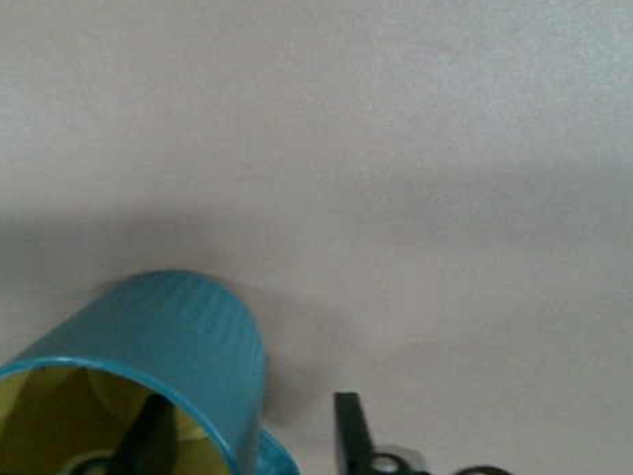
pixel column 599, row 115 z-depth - 201 millimeters
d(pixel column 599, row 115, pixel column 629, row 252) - 55 millimeters
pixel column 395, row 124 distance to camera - 199 millimeters
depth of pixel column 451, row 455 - 221 millimeters
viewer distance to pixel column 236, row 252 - 203 millimeters
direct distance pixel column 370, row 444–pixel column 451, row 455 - 110 millimeters
